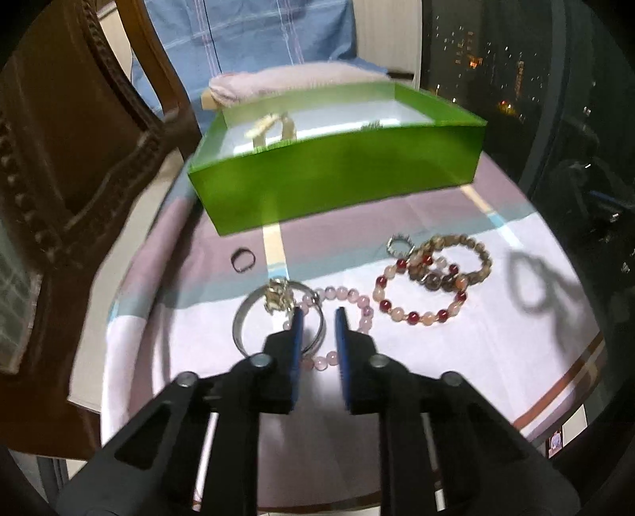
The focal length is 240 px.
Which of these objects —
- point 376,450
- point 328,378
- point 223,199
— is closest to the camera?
point 376,450

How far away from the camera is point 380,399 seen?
0.07m

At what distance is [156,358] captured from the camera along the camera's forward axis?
12.5cm

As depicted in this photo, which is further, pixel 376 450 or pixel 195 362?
pixel 195 362

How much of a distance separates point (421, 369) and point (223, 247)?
0.18 metres

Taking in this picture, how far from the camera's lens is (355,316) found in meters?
0.15

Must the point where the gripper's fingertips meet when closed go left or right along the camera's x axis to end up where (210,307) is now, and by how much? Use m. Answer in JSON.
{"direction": "left", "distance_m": 0.078}

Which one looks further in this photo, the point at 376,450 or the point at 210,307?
the point at 210,307

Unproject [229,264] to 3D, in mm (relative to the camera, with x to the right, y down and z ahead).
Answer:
(-71, 10, 188)

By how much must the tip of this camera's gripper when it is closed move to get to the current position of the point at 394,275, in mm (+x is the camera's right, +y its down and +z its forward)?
(54, -19, 33)

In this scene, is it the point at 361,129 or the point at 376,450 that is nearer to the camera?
the point at 376,450

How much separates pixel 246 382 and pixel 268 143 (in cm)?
33.2

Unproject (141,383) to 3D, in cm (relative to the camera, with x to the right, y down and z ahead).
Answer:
(-11.0, 8.2, 10.6)

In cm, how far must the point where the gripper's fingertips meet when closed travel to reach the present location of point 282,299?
3.4

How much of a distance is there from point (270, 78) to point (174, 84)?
21.3 cm

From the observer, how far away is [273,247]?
196 millimetres

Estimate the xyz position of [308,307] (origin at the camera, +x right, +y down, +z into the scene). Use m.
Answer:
(-0.006, 0.036, 0.156)

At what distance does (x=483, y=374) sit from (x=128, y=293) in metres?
0.23

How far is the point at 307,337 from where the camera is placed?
0.469 ft

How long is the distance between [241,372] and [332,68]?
1.917 feet

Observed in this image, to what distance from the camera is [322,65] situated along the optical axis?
48.0 cm

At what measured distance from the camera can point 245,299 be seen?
0.17 meters

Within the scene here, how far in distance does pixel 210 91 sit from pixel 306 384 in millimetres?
519

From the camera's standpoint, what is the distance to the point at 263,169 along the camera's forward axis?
0.561 ft

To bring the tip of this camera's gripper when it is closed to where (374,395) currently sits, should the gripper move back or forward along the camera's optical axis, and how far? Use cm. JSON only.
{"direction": "back", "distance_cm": 6.4}

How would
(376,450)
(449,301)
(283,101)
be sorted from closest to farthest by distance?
1. (376,450)
2. (449,301)
3. (283,101)

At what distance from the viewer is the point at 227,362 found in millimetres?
135
